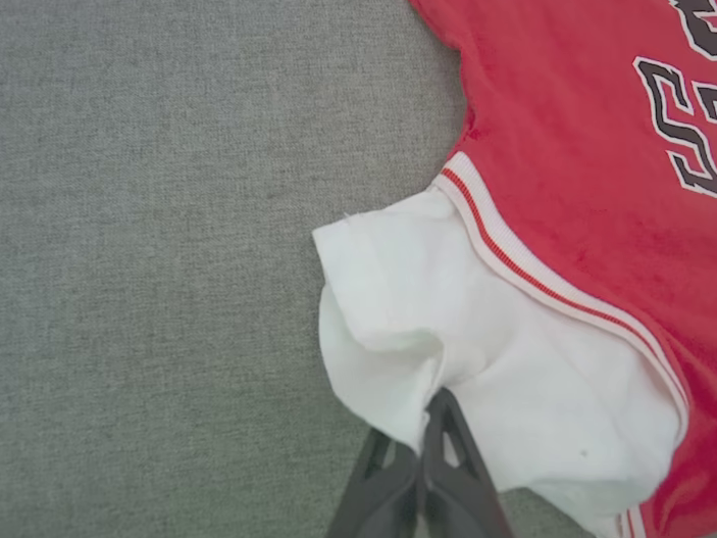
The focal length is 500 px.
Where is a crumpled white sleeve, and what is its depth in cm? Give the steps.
Pixel: (493, 373)
Edges: (313, 234), (641, 500)
Size in pixels = sqrt((641 - 313)**2 + (500 - 234)**2) = 422 px
Real size ~ 12.1 cm
Depth = focal length * real size / size in pixels = 500 * 12.1 / 422 = 14.3 cm
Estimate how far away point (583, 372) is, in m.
0.147
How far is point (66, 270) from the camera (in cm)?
16.4
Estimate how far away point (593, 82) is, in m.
0.204
